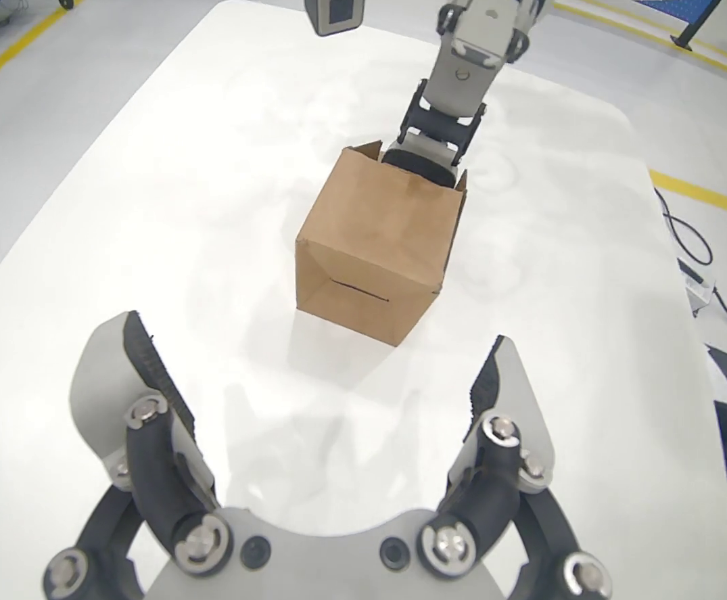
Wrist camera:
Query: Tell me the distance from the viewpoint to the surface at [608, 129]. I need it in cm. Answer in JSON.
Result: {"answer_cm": 45.2}
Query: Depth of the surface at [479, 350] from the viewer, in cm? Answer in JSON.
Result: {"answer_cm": 25.3}
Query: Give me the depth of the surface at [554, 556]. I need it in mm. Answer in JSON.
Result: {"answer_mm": 68}
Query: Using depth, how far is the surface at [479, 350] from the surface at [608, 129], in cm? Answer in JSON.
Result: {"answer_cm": 40.4}
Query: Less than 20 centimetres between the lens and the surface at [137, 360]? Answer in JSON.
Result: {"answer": true}
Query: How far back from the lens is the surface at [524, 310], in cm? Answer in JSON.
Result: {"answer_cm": 28.1}
